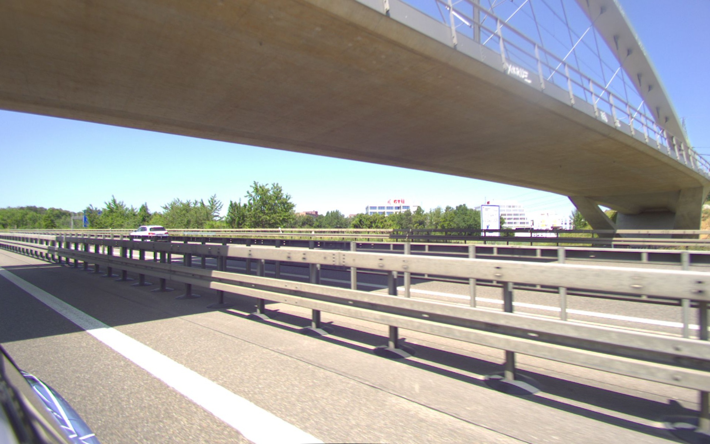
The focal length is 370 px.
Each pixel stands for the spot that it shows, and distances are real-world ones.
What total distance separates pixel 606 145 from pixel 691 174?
1441 cm

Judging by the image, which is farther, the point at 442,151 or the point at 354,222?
the point at 354,222

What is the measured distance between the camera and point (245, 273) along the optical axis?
12392 mm

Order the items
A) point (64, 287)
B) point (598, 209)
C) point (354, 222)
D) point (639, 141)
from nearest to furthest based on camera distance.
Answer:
point (64, 287) → point (639, 141) → point (354, 222) → point (598, 209)

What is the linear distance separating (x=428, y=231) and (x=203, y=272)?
16.7m

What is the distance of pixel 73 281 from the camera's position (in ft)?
34.2

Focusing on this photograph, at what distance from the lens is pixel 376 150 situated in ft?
61.9

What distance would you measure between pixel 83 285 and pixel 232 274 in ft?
13.1

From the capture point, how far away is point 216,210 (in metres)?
53.8

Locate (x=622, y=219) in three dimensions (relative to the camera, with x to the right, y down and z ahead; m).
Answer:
(38.40, -0.19, 51.99)

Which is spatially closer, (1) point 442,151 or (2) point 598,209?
(1) point 442,151

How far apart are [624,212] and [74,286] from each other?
5940cm

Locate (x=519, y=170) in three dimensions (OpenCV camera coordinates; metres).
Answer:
(11.59, -3.36, 25.21)

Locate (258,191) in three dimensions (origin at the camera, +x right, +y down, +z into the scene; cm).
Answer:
(-1034, -322, 4201)

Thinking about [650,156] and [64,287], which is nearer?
[64,287]

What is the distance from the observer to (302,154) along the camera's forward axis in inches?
765

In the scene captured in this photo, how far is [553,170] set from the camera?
997 inches

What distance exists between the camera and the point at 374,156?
20.1 metres

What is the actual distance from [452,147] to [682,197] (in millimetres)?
28798

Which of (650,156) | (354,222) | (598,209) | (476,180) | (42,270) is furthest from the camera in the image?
(598,209)

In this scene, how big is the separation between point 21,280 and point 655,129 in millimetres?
28472

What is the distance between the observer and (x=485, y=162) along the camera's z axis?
73.9 ft

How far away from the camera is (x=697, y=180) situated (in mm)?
28870
